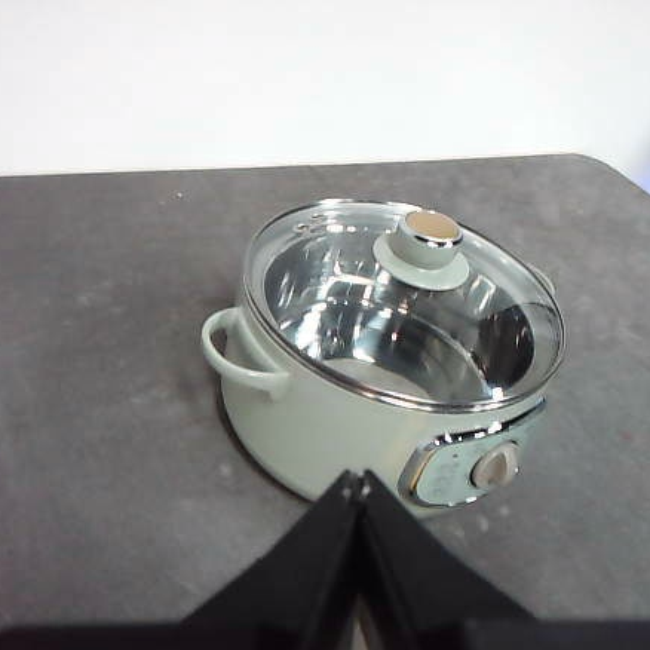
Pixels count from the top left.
[INFO] distance, fingertips to the lid (mm): 444
